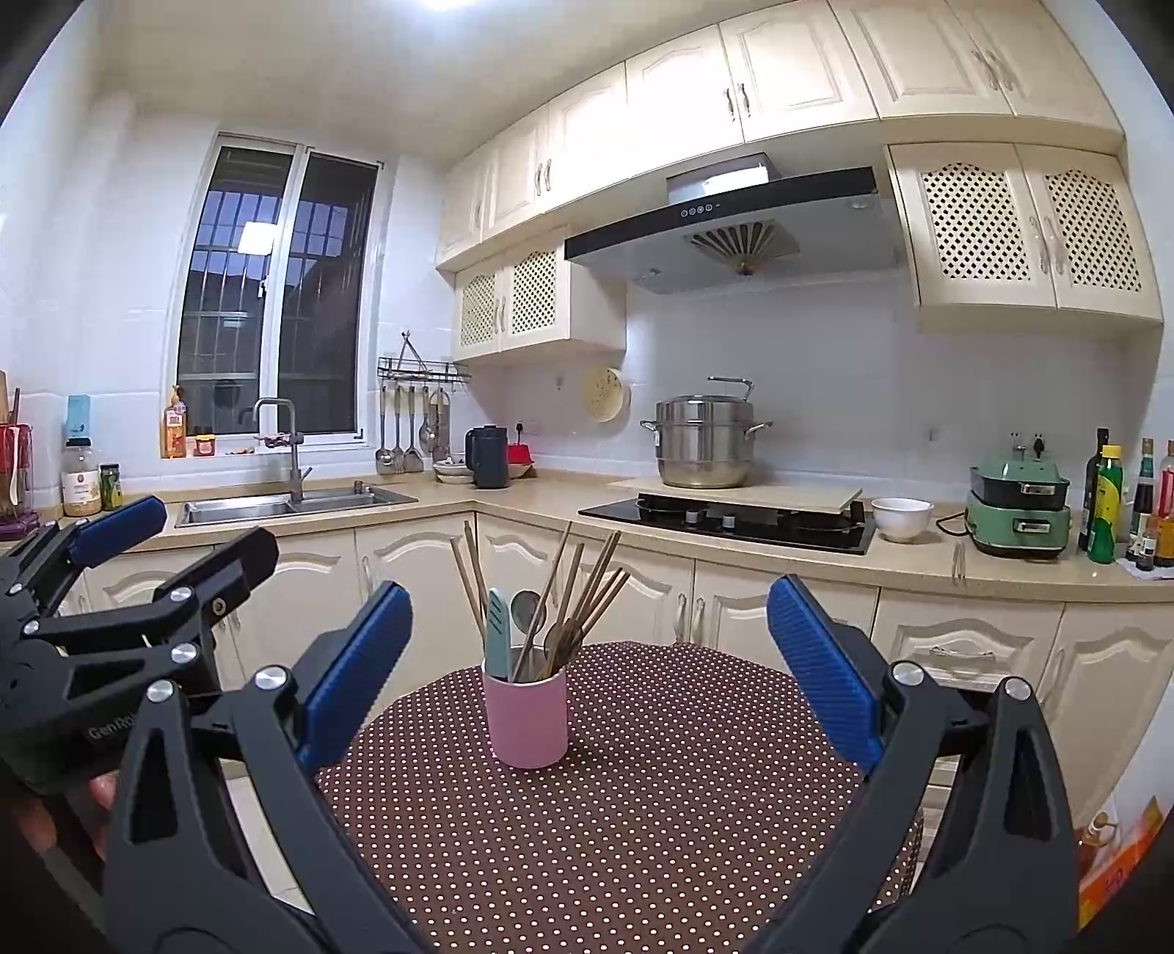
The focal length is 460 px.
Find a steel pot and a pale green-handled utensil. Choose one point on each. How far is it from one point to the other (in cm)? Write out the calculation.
Steel pot: at (704, 439), depth ≈ 114.7 cm
Pale green-handled utensil: at (497, 635), depth ≈ 35.6 cm
Difference in the image plane ≈ 41.6 cm
Depth difference = 114.7 - 35.6 = 79.1 cm
Distance = sqrt(difference in the image plane^2 + depth difference^2) = sqrt(41.6^2 + 79.1^2) = 89.4 cm
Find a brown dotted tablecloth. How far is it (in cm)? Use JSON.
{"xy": [660, 792], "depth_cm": 32.8}
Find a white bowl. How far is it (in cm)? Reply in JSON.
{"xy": [900, 517], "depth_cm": 78.5}
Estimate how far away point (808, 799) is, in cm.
28.3
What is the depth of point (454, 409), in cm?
200.1
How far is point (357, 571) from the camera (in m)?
1.131
